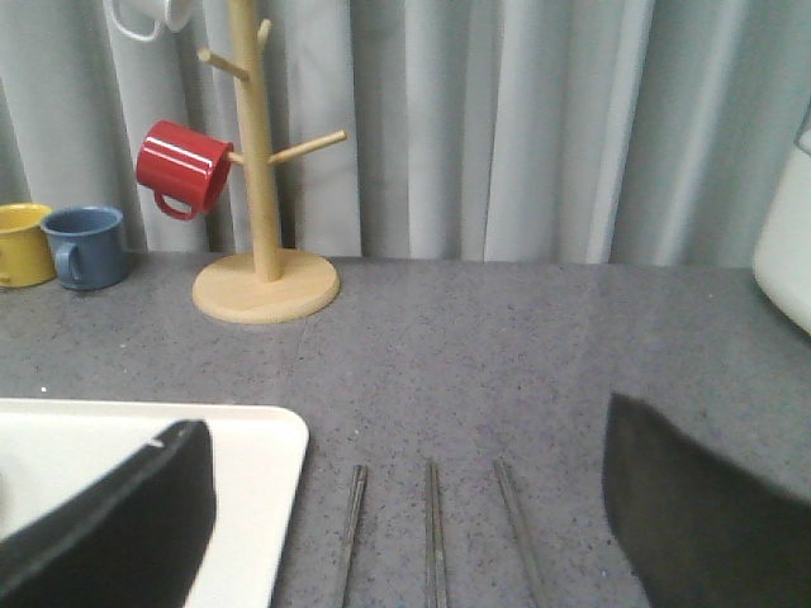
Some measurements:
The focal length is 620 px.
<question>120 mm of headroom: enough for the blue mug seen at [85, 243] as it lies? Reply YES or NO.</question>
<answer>YES</answer>
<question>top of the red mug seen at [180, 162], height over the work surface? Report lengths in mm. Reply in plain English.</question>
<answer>It reaches 164 mm.</answer>
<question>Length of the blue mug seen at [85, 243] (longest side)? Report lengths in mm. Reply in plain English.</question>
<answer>Estimated 90 mm.</answer>
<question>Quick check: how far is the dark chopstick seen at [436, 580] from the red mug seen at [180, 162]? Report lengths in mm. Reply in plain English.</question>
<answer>My estimate is 407 mm.</answer>
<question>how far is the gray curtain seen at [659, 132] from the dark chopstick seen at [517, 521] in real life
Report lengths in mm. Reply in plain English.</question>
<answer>That's roughly 466 mm.</answer>
